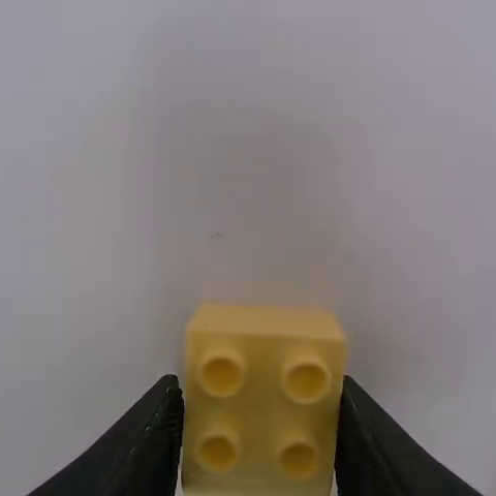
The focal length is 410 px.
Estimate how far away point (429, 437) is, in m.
0.103
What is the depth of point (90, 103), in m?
0.094
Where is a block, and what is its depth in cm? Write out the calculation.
Pixel: (266, 367)
Opposite edges: (186, 399), (339, 403)
Span in pixels = sqrt((339 - 186)^2 + (403 - 399)^2) = 153 px
Real span ≈ 3.1 cm
Distance = focal length * real span / span in pixels = 410 * 3.1 / 153 = 8.3 cm
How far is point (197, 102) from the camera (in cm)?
9.3
